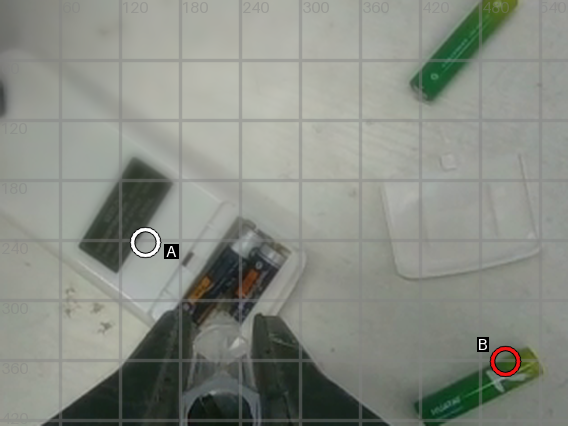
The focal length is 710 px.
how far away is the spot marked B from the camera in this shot Depth: 23.9 cm.
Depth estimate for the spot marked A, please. The depth is 23.8 cm.
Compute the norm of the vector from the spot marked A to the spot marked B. Approximately 12.7 cm.
